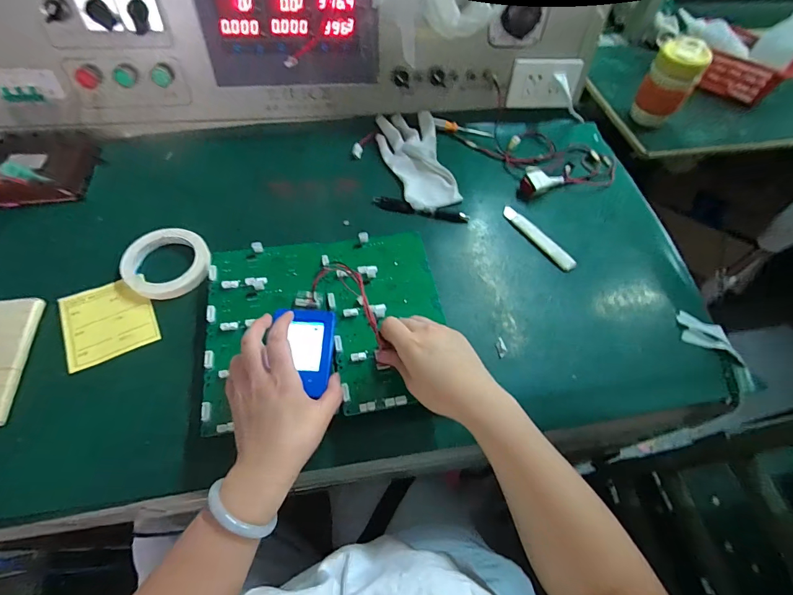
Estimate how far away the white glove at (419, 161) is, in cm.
64.9
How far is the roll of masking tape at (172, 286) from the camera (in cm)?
51.5
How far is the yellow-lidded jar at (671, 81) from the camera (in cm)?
75.6
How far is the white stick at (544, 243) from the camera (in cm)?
59.1
